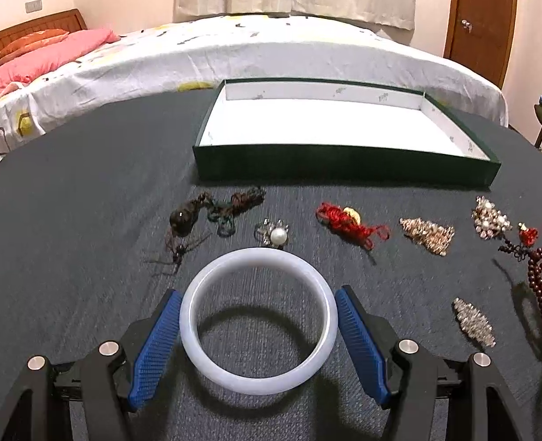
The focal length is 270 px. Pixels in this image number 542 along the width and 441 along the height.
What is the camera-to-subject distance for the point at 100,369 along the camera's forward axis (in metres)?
0.06

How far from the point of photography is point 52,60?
2.425 ft

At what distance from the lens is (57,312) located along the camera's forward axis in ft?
0.46

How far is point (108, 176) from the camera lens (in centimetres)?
25.7

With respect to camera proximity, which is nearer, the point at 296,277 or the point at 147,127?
the point at 296,277

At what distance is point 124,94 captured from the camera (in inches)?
20.38

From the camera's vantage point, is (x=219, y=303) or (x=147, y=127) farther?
(x=147, y=127)

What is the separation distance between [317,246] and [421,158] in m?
0.14

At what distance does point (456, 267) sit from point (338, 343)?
115 mm

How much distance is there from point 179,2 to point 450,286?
208.5cm

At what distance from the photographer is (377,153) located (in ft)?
0.72

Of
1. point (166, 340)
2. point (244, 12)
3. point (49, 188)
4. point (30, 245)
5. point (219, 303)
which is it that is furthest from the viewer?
point (244, 12)

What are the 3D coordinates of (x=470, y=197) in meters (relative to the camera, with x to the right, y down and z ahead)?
(0.212, -0.025, 0.233)

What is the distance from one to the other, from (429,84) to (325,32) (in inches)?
13.63

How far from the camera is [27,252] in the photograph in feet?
0.58

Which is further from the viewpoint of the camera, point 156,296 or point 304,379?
point 156,296

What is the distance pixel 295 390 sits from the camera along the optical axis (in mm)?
120

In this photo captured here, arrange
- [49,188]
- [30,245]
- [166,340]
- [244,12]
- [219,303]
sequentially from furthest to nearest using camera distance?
[244,12], [49,188], [30,245], [219,303], [166,340]

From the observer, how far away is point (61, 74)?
55.9 cm

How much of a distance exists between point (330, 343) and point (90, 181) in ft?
0.93

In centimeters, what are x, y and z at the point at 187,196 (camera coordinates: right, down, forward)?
(-7.1, -2.1, 22.6)

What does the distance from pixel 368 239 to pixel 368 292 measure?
42 mm

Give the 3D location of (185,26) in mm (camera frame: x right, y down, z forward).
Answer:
(-441, -1036, 1136)
